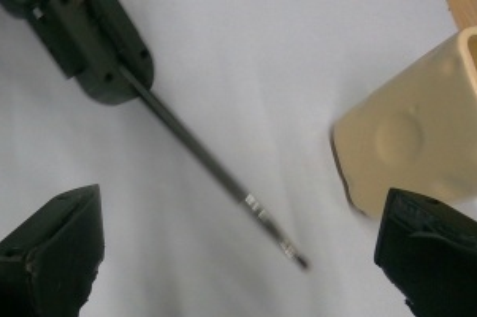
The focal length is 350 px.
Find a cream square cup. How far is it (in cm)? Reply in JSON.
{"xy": [438, 138], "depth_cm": 17.9}
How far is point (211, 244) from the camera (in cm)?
21.9
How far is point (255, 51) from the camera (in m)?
0.27
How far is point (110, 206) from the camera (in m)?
0.21
